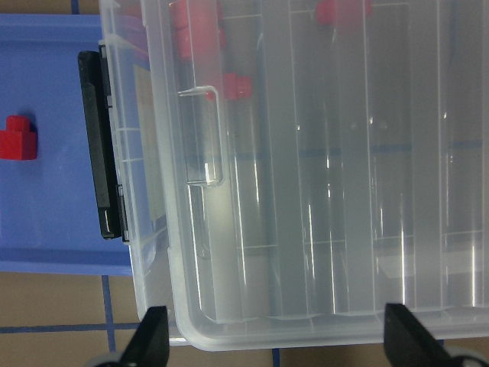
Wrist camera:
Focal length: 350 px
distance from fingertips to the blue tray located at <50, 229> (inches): 17
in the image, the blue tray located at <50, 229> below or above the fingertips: above
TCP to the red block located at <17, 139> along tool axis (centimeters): 30
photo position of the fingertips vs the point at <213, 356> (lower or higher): higher
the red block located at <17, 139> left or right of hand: left
